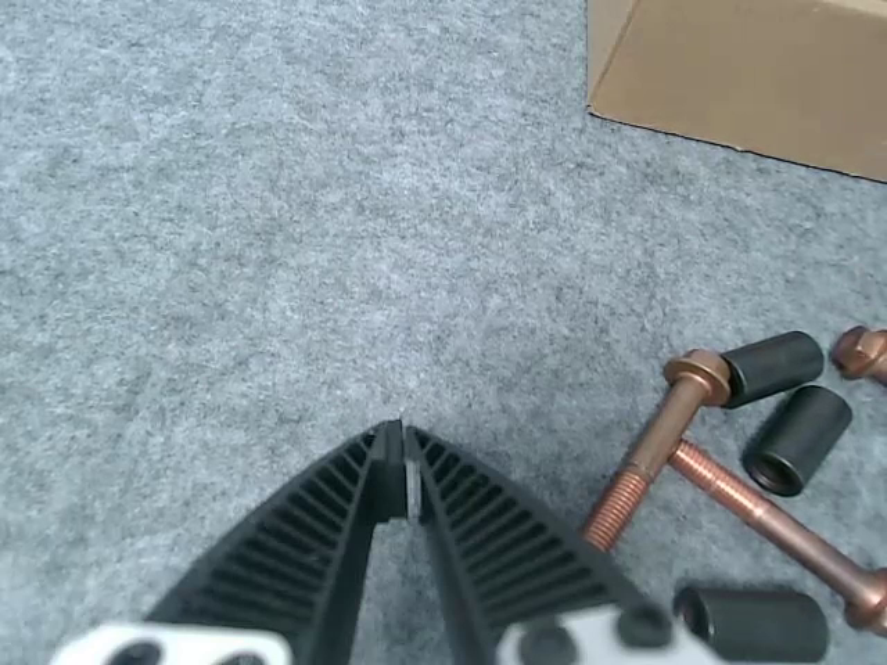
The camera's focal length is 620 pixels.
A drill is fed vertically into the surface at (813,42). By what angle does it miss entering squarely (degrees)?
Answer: 89 degrees
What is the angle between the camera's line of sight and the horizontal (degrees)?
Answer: 61 degrees
